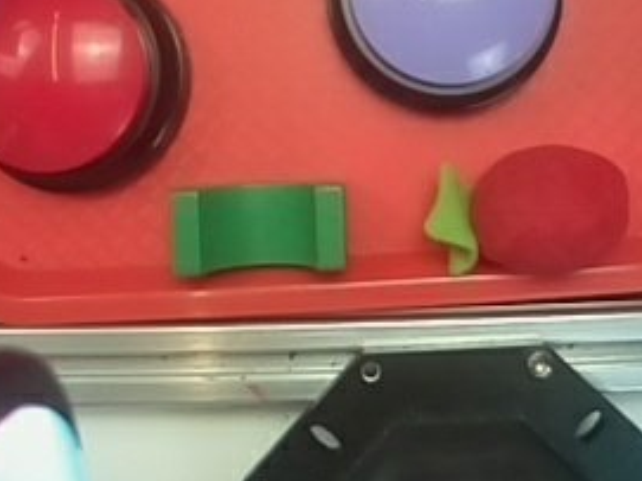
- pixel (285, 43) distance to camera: 0.295 meters.
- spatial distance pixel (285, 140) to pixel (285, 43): 0.037 meters.
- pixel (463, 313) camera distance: 0.297 meters.
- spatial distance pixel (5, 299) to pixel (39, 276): 0.014 meters.
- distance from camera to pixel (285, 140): 0.298 meters.
